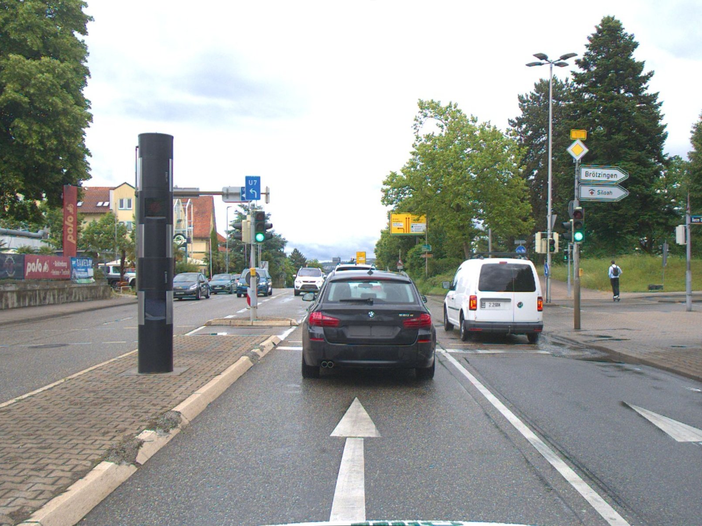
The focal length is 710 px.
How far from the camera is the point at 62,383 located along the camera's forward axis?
8.63 meters

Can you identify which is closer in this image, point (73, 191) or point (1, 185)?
point (1, 185)

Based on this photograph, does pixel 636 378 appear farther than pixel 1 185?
No

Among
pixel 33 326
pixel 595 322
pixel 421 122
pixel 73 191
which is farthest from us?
pixel 421 122

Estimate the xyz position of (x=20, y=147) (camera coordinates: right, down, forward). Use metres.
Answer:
(-16.80, -5.59, 36.49)

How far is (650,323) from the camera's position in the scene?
18766 mm

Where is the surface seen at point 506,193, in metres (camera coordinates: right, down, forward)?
(11.50, -4.88, 52.05)

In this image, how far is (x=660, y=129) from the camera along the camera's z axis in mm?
54655

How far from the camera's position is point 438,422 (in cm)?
711

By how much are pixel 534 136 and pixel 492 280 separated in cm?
6224

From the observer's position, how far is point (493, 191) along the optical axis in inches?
2051

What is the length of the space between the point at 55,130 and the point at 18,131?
1639 millimetres

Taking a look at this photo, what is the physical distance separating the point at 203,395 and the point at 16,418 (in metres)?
1.91

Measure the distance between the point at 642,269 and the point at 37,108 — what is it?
37646mm

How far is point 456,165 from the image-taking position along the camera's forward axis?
1938 inches

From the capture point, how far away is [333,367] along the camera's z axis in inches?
354

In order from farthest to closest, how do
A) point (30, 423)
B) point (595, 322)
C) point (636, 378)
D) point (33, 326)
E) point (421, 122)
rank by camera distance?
point (421, 122)
point (33, 326)
point (595, 322)
point (636, 378)
point (30, 423)

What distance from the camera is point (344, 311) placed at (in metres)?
8.79

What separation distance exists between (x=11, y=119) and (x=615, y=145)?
139 feet

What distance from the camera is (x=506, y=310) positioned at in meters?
14.8

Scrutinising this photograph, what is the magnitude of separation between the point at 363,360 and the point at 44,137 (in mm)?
30138

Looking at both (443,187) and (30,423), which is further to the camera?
(443,187)

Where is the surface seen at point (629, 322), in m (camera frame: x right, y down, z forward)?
(7.58, 1.55, 19.08)
